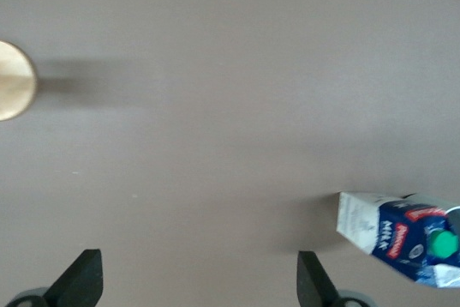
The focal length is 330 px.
(1) Robot, how far forward along the gripper's axis is the milk at (406, 237) from your fingertips?
A. 50 cm
B. 25 cm
C. 36 cm
D. 71 cm
Solution: B
(2) Estimate the left/right move needed to align the gripper with the milk at (406, 237).
A. left: 25 cm
B. right: 25 cm
Solution: B
